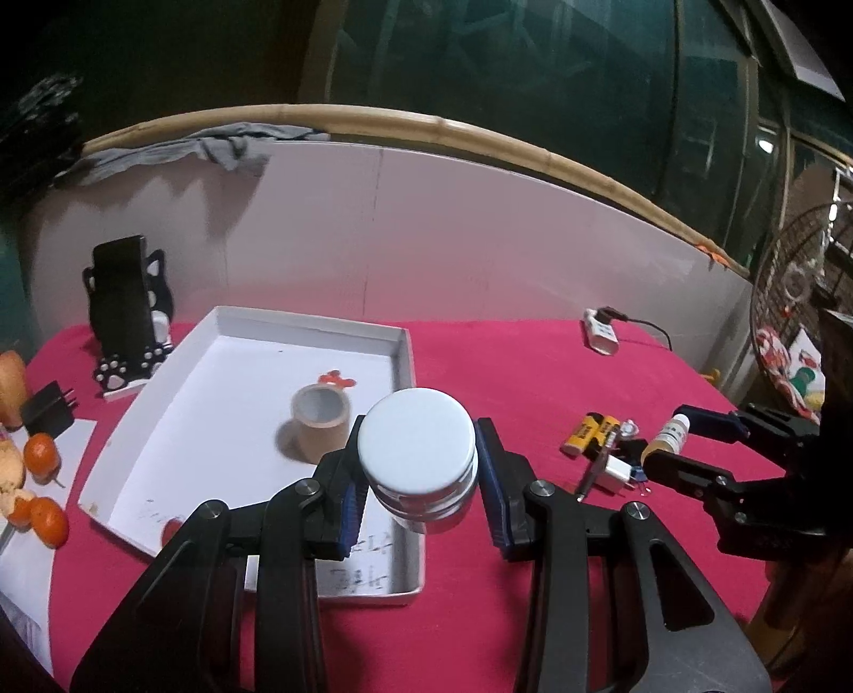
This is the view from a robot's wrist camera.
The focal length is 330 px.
Shifting my gaze from the white round jar to the white plug in this shot, do my eyes move left or right? right
If a radar at the camera scanned the scene, which of the white round jar or the white plug would give the longer echo delay? the white plug
Measuring horizontal pixel position from the image's left edge, is the white plug nearer to that edge than the white round jar? no
Turning the photo upside down by flipping it top to bottom, on which side would the phone stand at (161, 291) appear, right or left? left
Is more or less of the phone stand at (161, 291) found on the photo's left half than on its right half? more
